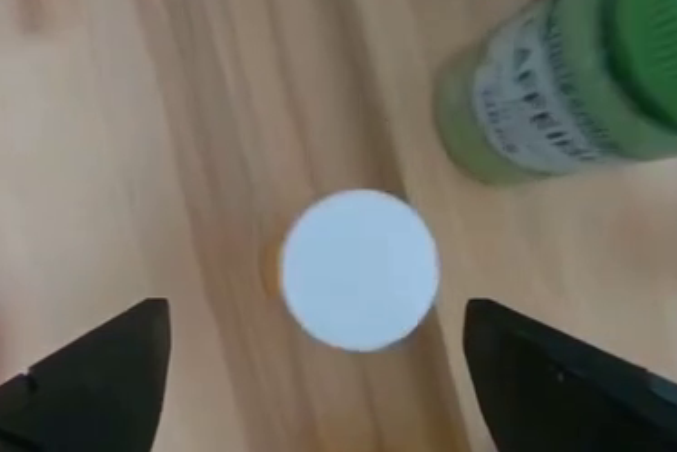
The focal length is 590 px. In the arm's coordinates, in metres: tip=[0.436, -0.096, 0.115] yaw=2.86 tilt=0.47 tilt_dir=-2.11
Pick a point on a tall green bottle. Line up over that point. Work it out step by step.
Tall green bottle: at (652, 62)
Going straight down, the gripper lands at: (284, 306)
Error right in the image ≈ 0.058 m
Error up in the image ≈ 0.046 m
Image right, in the arm's axes = (cos(yaw), sin(yaw)) = (cos(2.86), sin(2.86)) = (-0.961, 0.278)
Image up, in the arm's axes = (-sin(yaw), cos(yaw)) = (-0.278, -0.961)
Move = error right · image right + error up · image up = 0.058 · (-0.961, 0.278) + 0.046 · (-0.278, -0.961) = (-0.069, -0.028) m
New position = tip + move = (0.436, -0.096) + (-0.069, -0.028) = (0.367, -0.124) m
Distance to move = √((-0.069)² + (-0.028)²) = 0.074 m
Lined up before moving (within 0.02 m)? 0.074 ≥ 0.02, so no
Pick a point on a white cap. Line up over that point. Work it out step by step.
White cap: at (362, 269)
Going straight down, the gripper lands at: (284, 306)
Error right in the image ≈ 0.021 m
Error up in the image ≈ 0.009 m
Image right, in the arm's axes = (cos(yaw), sin(yaw)) = (cos(2.86), sin(2.86)) = (-0.961, 0.278)
Image up, in the arm's axes = (-sin(yaw), cos(yaw)) = (-0.278, -0.961)
Move = error right · image right + error up · image up = 0.021 · (-0.961, 0.278) + 0.009 · (-0.278, -0.961) = (-0.023, -0.003) m
New position = tip + move = (0.436, -0.096) + (-0.023, -0.003) = (0.413, -0.099) m
Distance to move = √((-0.023)² + (-0.003)²) = 0.023 m
Lined up before moving (within 0.02 m)? 0.023 ≥ 0.02, so no
